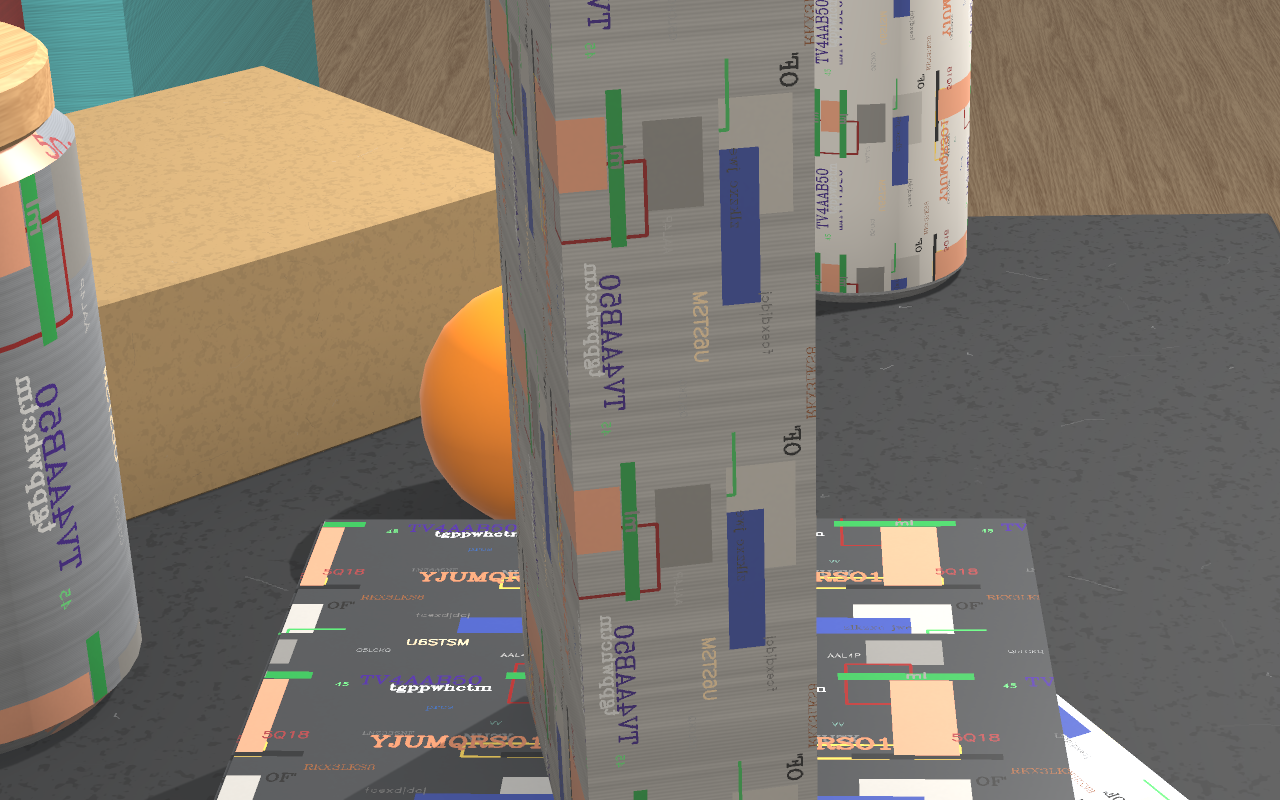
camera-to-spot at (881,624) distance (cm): 49.9
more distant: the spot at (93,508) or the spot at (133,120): spot at (133,120)
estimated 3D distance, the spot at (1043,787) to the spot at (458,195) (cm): 32.0
